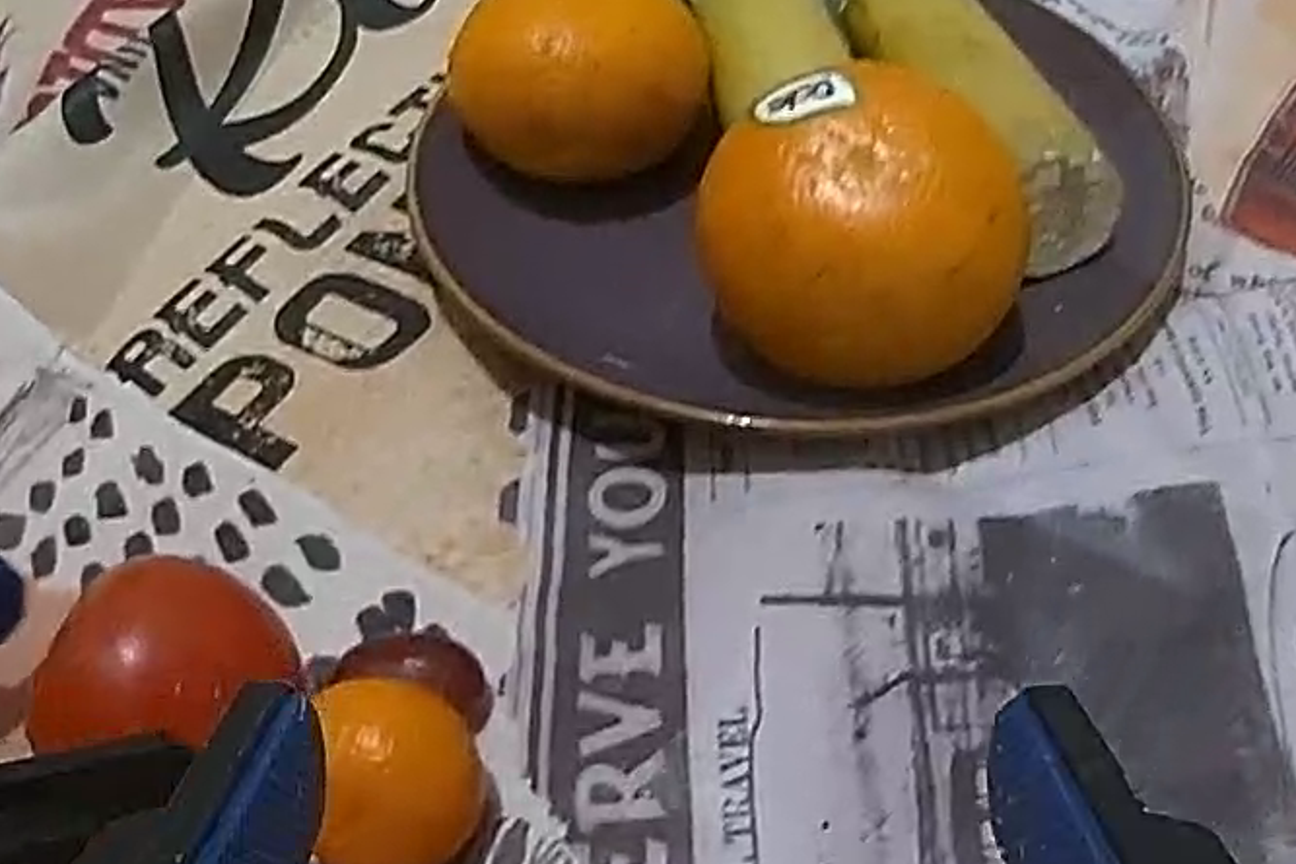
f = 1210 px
Edge to edge, how wide is the big orange at (861, 235)? Reply in plain English.
About 6.4 centimeters, judging by the image.
Tell me how far into the scene the dark round plate sits, measured from the camera. Reply in plain English.
The depth is 27.6 centimeters.
